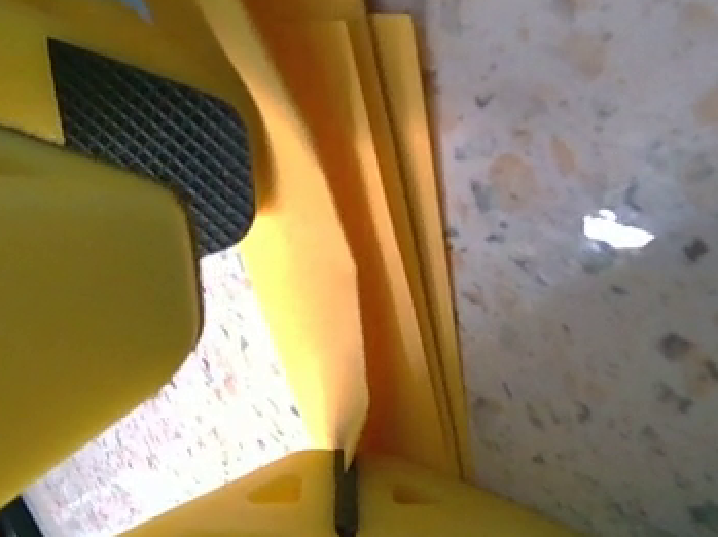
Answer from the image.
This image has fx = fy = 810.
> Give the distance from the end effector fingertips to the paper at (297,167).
about 4.0 centimeters
